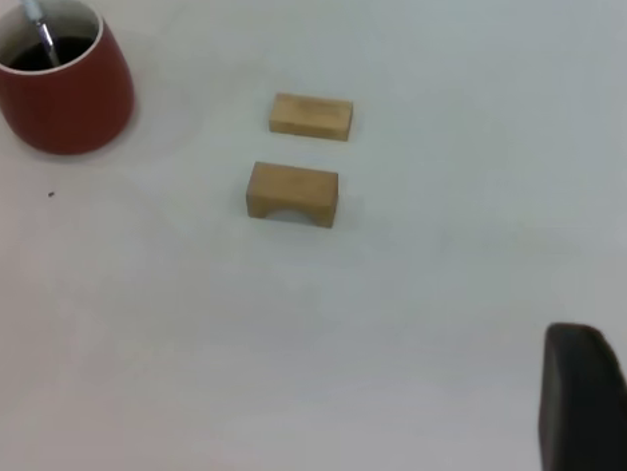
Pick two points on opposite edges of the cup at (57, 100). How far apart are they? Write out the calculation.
Real size ≈ 10.9 cm
Edges: (12, 9), (83, 152)
Size in pixels = sqrt((83 - 12)^2 + (152 - 9)^2) = 160 px
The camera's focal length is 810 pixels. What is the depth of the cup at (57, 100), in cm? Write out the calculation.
Depth = focal length * real size / size in pixels = 810 * 10.9 / 160 = 55.2 cm
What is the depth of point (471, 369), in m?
0.512
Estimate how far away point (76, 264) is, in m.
0.539
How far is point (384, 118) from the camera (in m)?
0.635
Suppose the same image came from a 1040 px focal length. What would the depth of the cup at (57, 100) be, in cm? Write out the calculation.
Depth = focal length * real size / size in pixels = 1040 * 10.9 / 160 = 70.8 cm
